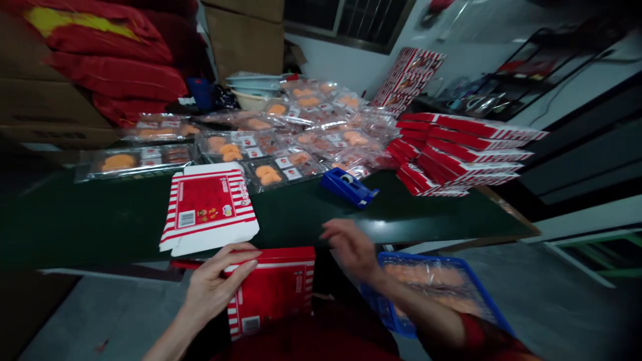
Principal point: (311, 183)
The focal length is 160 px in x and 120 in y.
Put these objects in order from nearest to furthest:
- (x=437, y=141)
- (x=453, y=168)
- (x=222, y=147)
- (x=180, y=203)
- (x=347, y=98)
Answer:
(x=180, y=203), (x=453, y=168), (x=437, y=141), (x=222, y=147), (x=347, y=98)

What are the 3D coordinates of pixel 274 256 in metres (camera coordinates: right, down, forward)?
(-0.054, 0.142, 0.233)

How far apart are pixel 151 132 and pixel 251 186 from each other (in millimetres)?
413

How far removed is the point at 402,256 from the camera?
32.53 inches

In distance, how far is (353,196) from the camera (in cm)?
41.2

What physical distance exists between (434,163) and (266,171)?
46.4cm

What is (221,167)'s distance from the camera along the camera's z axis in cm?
43.2

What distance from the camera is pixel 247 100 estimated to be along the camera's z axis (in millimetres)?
742

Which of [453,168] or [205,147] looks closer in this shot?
[453,168]

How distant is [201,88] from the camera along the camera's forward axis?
69.1 cm

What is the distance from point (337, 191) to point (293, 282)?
268 mm

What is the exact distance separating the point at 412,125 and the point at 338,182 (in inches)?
12.96

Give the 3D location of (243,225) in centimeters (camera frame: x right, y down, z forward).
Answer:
(-13.6, 11.4, 31.7)

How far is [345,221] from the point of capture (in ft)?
0.851

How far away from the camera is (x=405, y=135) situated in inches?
20.38

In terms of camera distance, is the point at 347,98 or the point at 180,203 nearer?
the point at 180,203

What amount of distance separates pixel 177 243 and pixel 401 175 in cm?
63.3

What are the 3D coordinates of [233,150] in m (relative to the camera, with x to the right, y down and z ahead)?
(-0.238, -0.130, 0.483)

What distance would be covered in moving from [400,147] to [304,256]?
559 millimetres

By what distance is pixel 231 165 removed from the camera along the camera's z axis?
1.456 ft

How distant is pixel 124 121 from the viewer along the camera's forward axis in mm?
961

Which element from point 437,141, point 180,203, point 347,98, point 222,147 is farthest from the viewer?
point 347,98
